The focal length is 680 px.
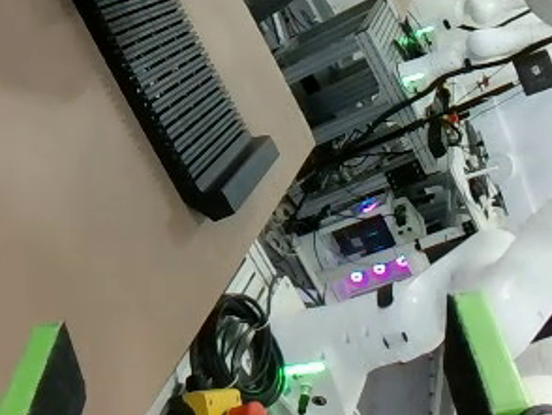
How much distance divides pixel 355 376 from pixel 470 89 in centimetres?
210.8

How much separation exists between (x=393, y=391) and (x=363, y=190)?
118.3cm

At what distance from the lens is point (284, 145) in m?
0.999

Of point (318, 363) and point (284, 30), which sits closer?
point (318, 363)

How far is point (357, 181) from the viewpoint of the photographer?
2.894 meters

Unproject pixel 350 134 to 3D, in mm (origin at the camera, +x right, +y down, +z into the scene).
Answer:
(301, -292, 2728)

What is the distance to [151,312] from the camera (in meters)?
0.618

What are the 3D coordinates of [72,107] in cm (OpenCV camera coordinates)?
(-18.9, -9.0, 60.7)

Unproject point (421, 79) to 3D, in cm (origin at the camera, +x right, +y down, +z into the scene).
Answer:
(55.9, -47.9, 252.8)

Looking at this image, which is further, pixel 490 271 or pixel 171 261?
pixel 490 271

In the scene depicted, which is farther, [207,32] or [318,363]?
[318,363]

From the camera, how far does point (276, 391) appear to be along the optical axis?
0.953 meters

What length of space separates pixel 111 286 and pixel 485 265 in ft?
1.785

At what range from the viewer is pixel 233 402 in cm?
81.0

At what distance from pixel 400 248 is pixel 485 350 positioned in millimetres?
2887

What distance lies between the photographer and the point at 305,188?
3.000 metres

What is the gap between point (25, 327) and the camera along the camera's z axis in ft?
1.579

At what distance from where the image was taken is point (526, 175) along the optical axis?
2823 mm

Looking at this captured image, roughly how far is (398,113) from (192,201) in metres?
2.029

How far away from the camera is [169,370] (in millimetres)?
613

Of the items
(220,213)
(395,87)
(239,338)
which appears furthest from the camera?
(395,87)

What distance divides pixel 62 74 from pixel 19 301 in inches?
9.22

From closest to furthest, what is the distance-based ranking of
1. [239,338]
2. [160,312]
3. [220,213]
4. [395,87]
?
1. [160,312]
2. [220,213]
3. [239,338]
4. [395,87]
